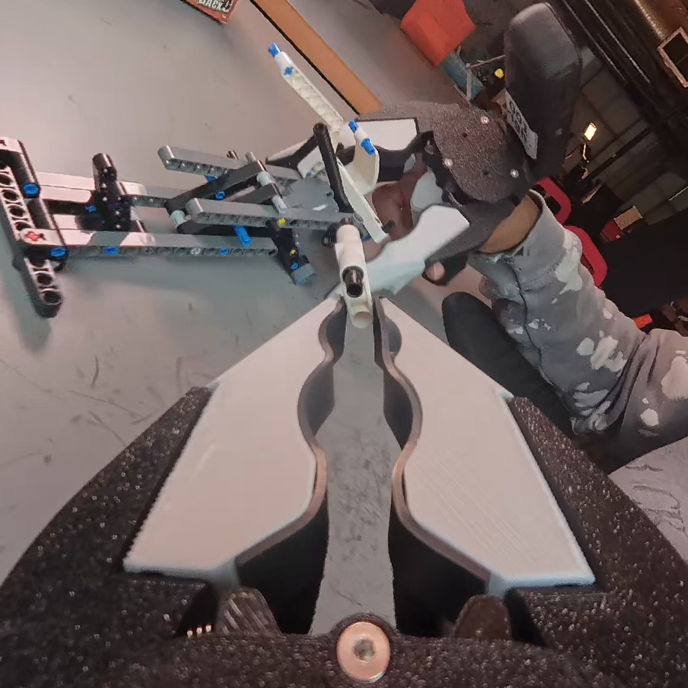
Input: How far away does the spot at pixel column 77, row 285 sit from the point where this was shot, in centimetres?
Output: 19.3
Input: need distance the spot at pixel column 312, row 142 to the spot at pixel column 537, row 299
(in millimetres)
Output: 230
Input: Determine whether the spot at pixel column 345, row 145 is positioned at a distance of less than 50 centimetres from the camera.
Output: yes
